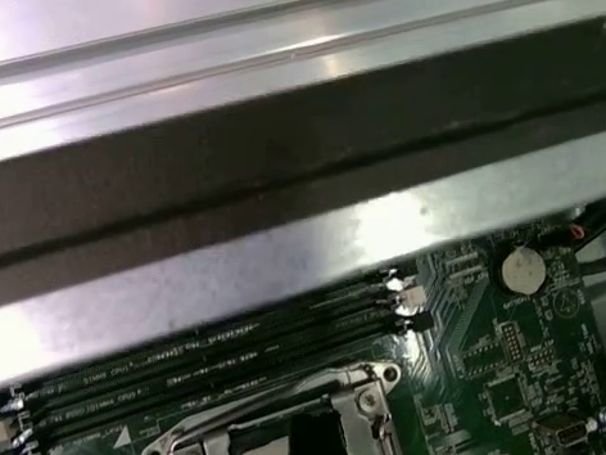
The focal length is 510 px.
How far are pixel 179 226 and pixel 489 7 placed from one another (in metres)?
0.253

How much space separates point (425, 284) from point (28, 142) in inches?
6.83

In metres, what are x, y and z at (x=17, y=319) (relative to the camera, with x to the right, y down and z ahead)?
(-0.024, 0.008, 0.042)

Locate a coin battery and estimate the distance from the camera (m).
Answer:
[520, 269], 0.213 m

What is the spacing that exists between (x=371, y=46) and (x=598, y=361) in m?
0.172

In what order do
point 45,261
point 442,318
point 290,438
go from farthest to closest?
1. point 442,318
2. point 290,438
3. point 45,261

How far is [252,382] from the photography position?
19.1cm

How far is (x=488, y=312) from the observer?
0.703 ft

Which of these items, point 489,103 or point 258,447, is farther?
point 258,447

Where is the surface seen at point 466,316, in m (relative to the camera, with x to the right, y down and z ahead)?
(0.068, 0.037, 0.212)

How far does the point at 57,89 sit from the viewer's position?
20.9 centimetres

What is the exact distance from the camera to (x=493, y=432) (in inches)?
8.26

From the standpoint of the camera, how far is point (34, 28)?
0.209 meters

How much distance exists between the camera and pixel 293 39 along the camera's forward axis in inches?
9.09

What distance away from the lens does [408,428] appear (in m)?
0.203

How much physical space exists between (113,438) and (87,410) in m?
0.014

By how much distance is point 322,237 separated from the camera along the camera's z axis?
0.158 ft

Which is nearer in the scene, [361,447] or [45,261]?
[45,261]
